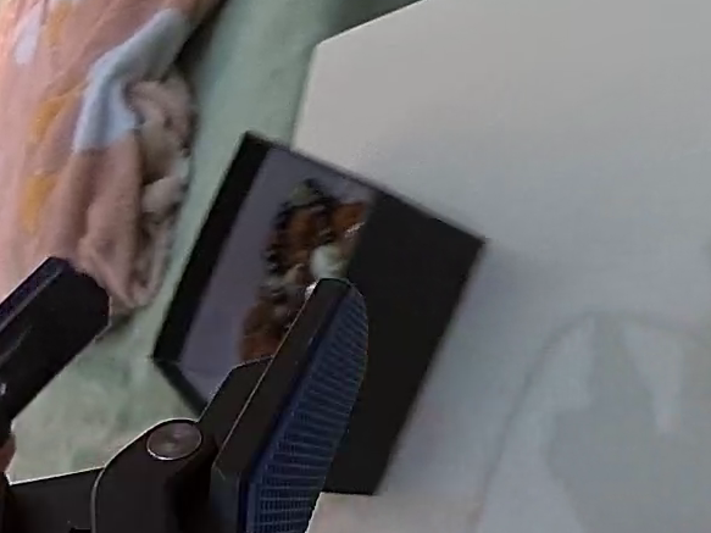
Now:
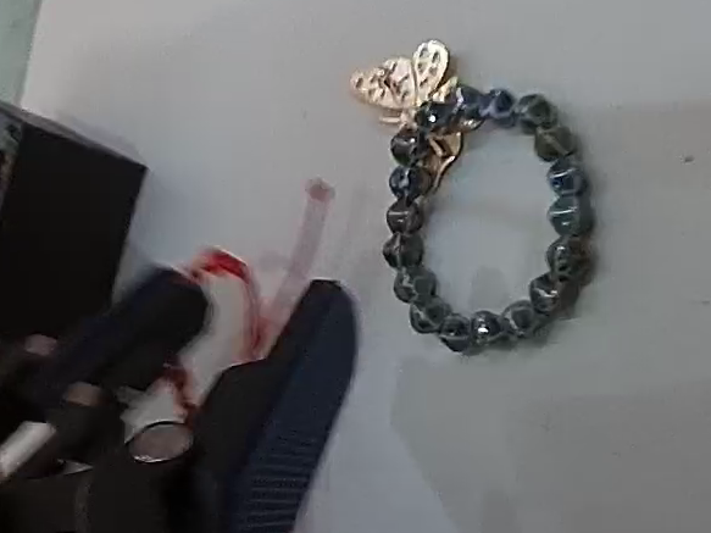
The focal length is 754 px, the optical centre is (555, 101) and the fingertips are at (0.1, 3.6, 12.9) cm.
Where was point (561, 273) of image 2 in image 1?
out of view
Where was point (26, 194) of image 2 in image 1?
[371, 256]
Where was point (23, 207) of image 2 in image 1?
[367, 270]
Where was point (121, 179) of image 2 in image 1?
[460, 250]
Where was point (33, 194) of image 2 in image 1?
[377, 257]
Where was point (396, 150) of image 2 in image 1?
out of view
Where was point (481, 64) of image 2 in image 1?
out of view
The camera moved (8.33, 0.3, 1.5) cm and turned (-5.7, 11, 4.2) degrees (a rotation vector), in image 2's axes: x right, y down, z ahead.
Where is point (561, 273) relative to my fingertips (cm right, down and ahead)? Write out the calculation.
In image 1: out of view, so can't triangulate
Estimated depth ≈ 17.3 cm
Right of the camera = (x - centre x) × depth / focal length = (561 - 555) × 17.3 / 754 = 0.1 cm
Down from the camera = (y - centre y) × depth / focal length = (273 - 101) × 17.3 / 754 = 3.9 cm
Offset = (right, down, depth) - fingertips = (0.1, 3.9, 17.3) - (0.1, 3.6, 12.9) = (0.0, 0.3, 4.4) cm
Would the fingertips close on that exact spot? no
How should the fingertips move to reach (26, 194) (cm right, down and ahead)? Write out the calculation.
In image 1: (371, 256)
Lens distortion: too large to triangulate
Estimated depth ≈ 22.1 cm
Right of the camera ≈ -19.1 cm
Down from the camera ≈ 3.3 cm
Offset = (right, down, depth) - fingertips = (-19.1, 3.3, 22.1) - (0.1, 3.6, 12.9) = (-19.2, -0.3, 9.2) cm
Would the fingertips close on that exact spot? no
